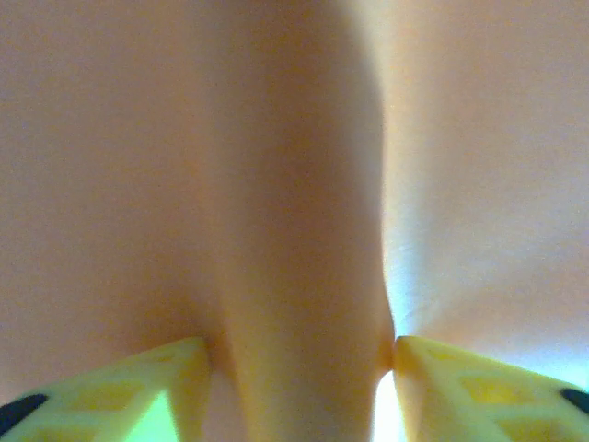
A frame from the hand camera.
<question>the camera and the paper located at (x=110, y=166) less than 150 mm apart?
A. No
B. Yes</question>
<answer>B</answer>
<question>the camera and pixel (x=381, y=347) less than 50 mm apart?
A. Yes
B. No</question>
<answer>B</answer>
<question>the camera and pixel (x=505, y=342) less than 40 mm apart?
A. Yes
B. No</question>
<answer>B</answer>
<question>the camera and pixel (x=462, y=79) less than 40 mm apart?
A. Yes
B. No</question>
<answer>B</answer>
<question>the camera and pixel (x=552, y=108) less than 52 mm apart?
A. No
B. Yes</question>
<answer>A</answer>
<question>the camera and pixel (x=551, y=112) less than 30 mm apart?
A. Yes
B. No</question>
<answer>B</answer>
